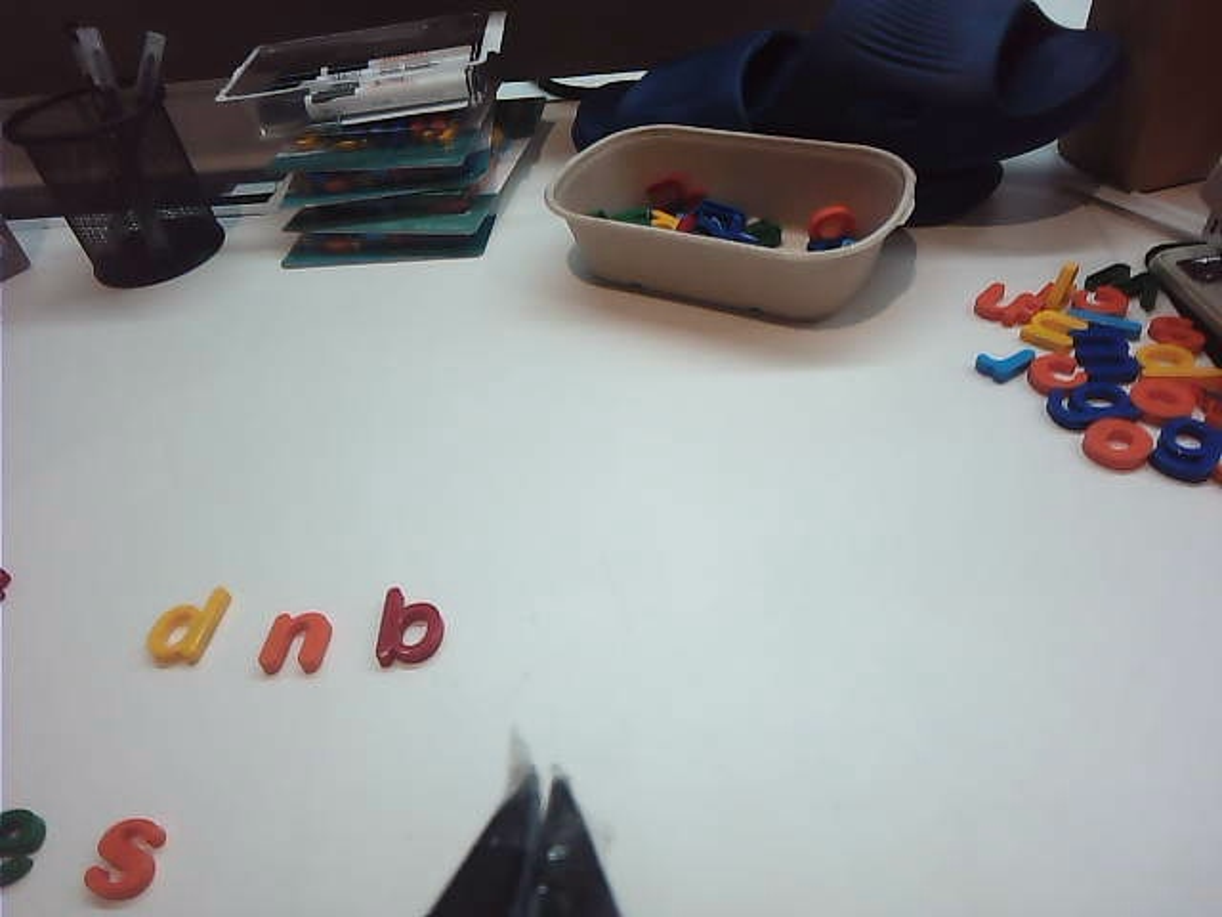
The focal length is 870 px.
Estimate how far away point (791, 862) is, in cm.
25.2
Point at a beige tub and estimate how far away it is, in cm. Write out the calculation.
Location: (736, 258)
Edges: (546, 201), (887, 240)
Size in pixels = sqrt((887 - 546)^2 + (240 - 201)^2) = 343 px
Actual size: about 17.7 cm
Distance from the camera = focal length * actual size / size in pixels = 870 * 17.7 / 343 = 44.9 cm
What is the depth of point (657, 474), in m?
0.374
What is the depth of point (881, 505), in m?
0.347
